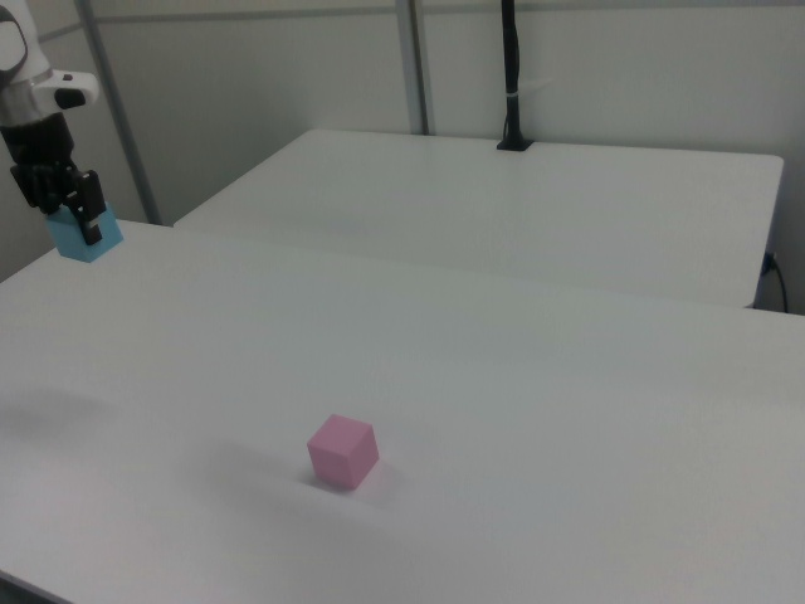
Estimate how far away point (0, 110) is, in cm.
88.7
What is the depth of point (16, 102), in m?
0.884
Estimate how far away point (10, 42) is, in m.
0.814
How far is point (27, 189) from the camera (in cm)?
100.9
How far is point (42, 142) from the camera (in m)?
0.922
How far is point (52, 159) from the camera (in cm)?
93.7
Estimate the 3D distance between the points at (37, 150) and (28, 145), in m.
0.011
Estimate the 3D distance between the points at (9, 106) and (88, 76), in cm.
10.3
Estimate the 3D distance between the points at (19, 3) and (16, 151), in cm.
17.2
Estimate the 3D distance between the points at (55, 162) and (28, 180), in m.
0.097
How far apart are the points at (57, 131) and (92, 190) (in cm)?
8.0
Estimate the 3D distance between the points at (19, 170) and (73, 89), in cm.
16.7
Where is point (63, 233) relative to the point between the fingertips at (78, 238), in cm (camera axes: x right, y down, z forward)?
-2.5, -0.8, 1.1
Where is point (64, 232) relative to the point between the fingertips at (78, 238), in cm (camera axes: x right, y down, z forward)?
-2.4, -1.0, 1.2
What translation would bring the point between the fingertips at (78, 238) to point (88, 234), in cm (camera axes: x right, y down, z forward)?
2.6, -0.2, -3.0
